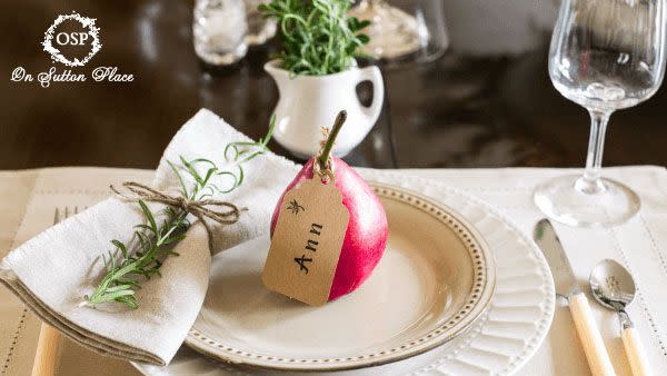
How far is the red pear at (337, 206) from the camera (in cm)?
74.9
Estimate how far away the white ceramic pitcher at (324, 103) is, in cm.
106.6
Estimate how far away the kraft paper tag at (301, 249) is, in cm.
74.3
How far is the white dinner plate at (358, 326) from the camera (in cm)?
75.9
